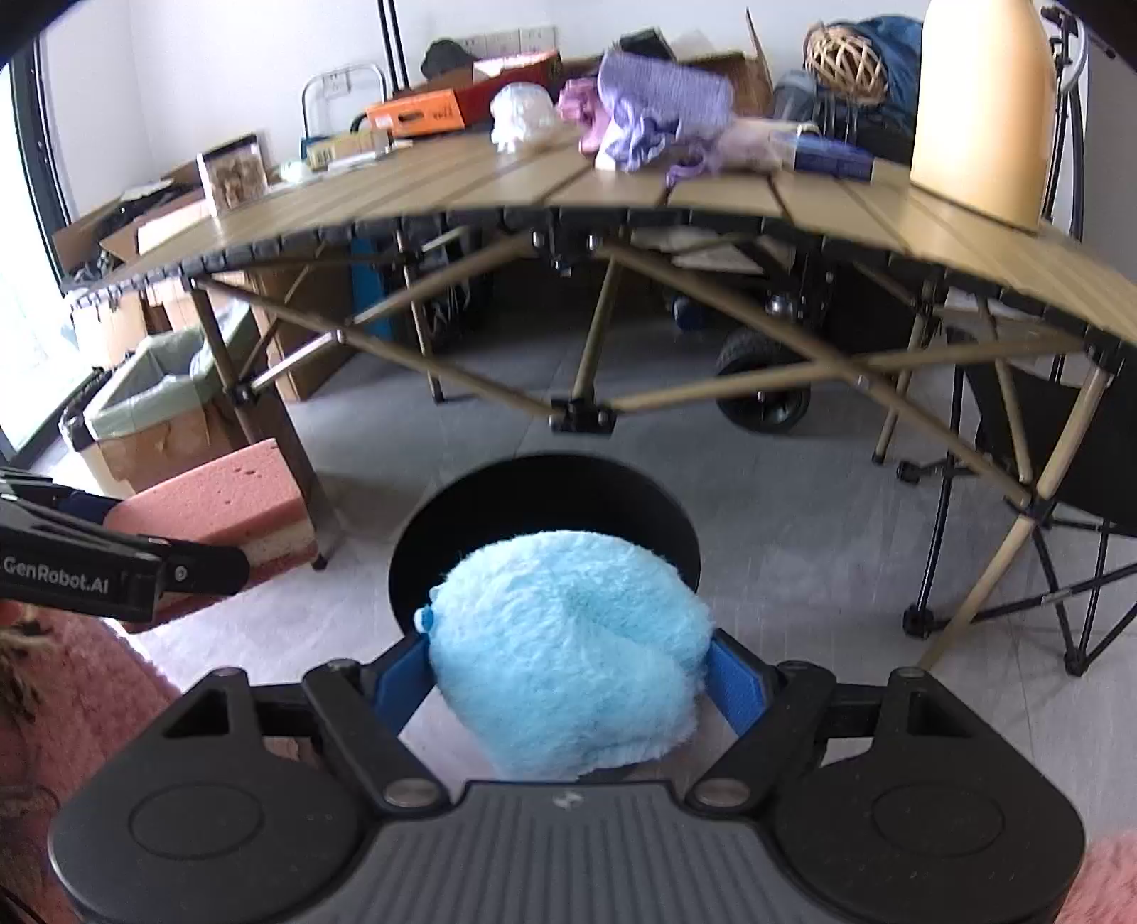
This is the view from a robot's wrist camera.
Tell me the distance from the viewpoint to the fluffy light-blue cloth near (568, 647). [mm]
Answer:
Depth: 115 mm.
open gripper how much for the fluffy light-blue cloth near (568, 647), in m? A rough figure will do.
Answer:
Maybe 0.07 m.
